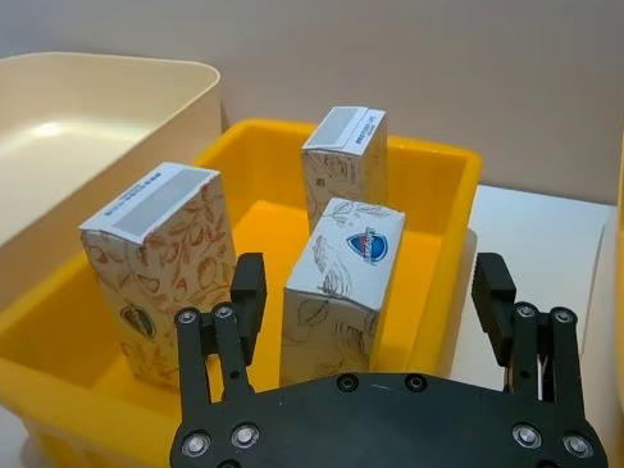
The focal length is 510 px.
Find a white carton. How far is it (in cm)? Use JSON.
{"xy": [336, 290], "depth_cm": 17.5}
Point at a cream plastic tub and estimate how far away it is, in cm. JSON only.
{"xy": [37, 136], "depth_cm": 51.7}
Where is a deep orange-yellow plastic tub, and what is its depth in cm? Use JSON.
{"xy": [46, 358], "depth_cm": 22.4}
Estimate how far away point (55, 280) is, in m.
0.23
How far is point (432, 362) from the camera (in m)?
0.19
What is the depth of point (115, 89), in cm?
50.3
